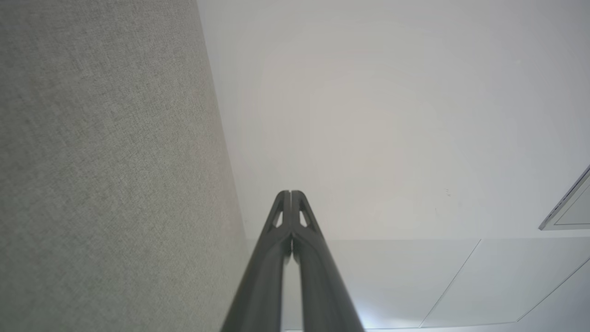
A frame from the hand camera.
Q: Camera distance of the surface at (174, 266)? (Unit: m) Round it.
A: Somewhere near 0.23 m.
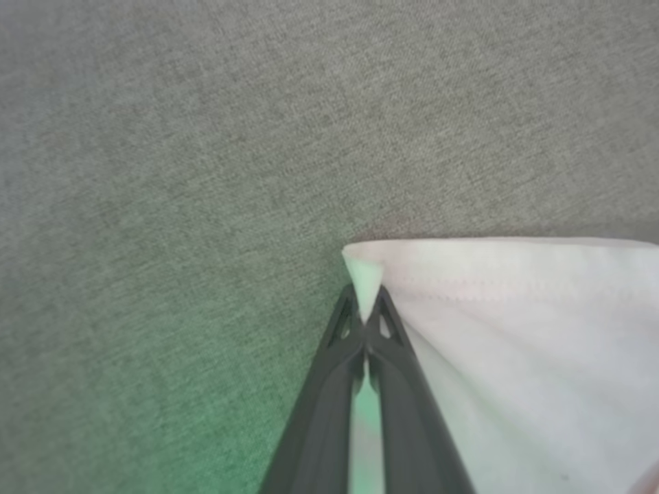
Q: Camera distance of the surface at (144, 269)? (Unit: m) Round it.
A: Somewhere near 0.11 m.
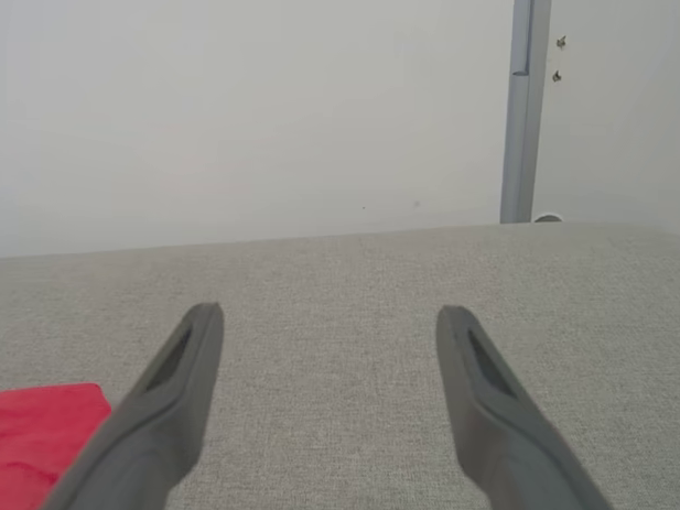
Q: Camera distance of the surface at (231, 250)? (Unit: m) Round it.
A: Somewhere near 0.48 m.
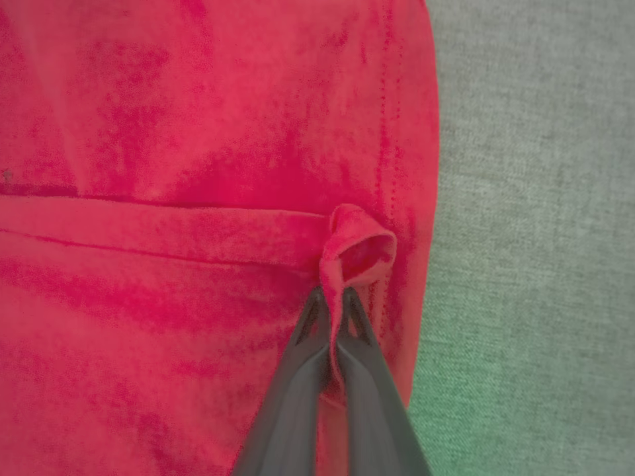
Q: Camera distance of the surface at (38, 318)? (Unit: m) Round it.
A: Somewhere near 0.11 m.
